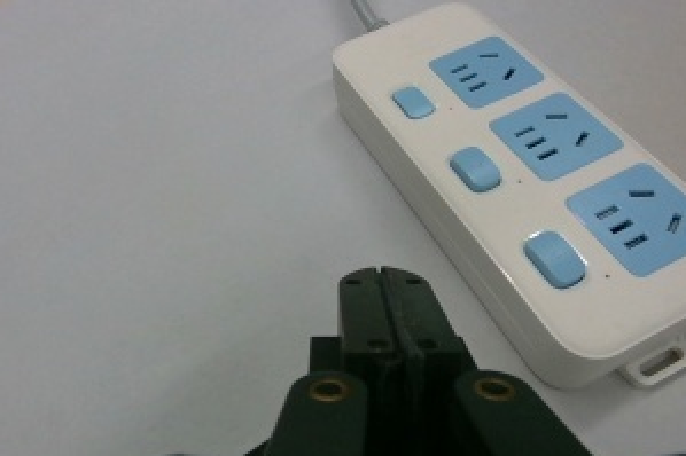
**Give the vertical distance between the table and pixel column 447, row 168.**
2.8 centimetres

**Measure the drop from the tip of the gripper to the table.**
5.9 centimetres

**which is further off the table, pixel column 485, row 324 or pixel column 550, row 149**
Pixel column 550, row 149

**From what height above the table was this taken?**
15.9 centimetres

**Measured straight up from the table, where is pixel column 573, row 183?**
2.9 centimetres

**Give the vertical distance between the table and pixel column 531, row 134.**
2.9 centimetres

